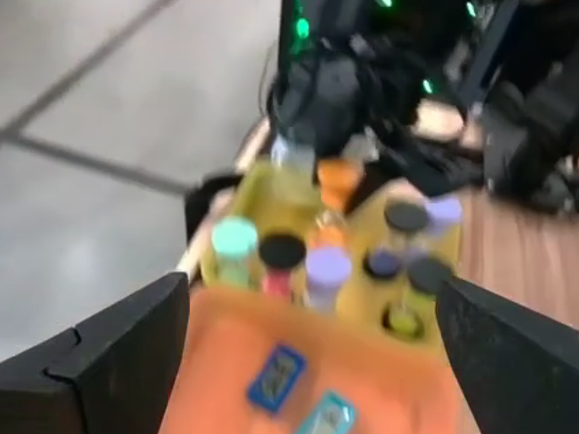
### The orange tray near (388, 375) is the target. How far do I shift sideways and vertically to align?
Right by 3.9 inches and down by 9.4 inches.

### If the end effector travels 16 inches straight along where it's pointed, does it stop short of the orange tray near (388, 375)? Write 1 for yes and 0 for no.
0

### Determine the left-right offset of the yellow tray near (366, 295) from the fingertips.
Right by 3.5 inches.

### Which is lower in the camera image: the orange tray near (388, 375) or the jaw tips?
The orange tray near (388, 375).

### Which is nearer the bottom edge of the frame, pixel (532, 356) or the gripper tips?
Pixel (532, 356).

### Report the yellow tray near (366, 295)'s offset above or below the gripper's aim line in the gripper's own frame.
Down by 7.8 inches.

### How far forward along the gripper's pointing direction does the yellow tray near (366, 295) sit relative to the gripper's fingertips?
14.1 inches.

